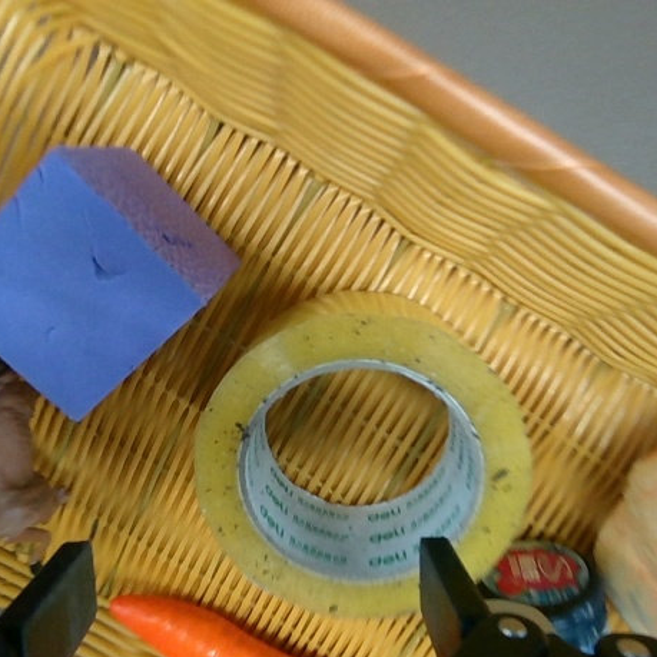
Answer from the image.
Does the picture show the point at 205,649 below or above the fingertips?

below

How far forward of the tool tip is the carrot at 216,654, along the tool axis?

6.4 cm

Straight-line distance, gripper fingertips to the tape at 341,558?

5.5 cm

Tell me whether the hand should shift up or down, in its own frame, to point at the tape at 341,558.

down

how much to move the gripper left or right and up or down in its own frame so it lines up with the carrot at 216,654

left 2.2 cm, down 8.1 cm

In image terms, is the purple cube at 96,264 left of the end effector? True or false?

true

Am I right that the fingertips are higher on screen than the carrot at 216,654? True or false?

true

